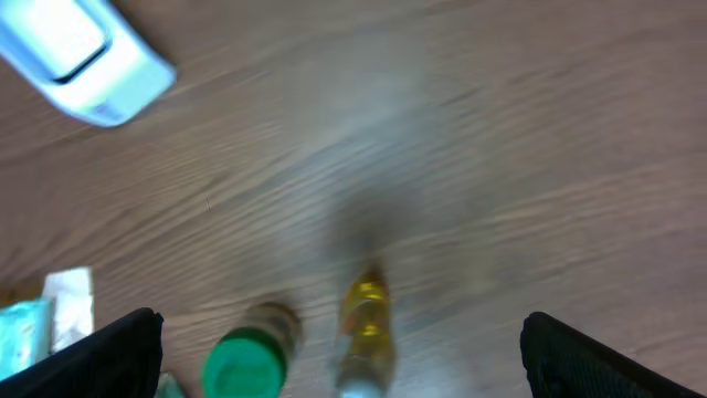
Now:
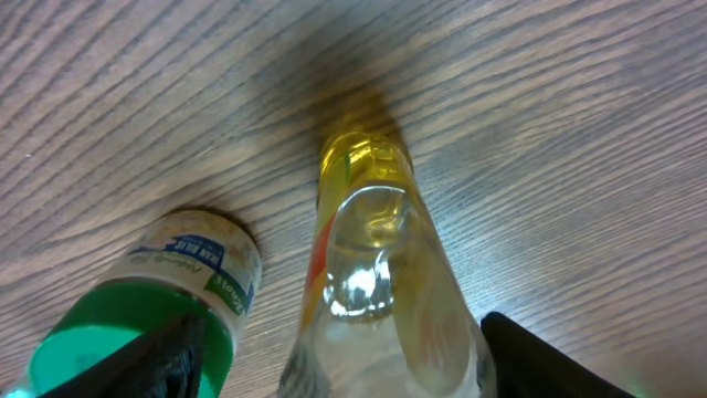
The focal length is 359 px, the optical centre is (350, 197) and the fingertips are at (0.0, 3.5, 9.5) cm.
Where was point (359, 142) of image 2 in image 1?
[365, 283]
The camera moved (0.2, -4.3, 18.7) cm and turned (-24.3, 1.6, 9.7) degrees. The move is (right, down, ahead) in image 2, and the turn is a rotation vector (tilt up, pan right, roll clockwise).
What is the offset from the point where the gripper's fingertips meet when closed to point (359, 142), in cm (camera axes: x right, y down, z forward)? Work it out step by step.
Match in image 1: (365, 283)
Lens distortion: small, but the parallax is too slight for a reliable depth
Depth ≈ 16.8 cm
Right of the camera = (x − centre x) × depth / focal length = (359 − 350) × 16.8 / 359 = 0.4 cm
Down from the camera = (y − centre y) × depth / focal length = (142 − 197) × 16.8 / 359 = -2.6 cm
From the fingertips = (right, down, depth) − fingertips = (0.4, -2.6, 16.8) − (0.0, 3.5, 9.5) = (0.4, -6.1, 7.3) cm
Would the fingertips close on that exact spot? no
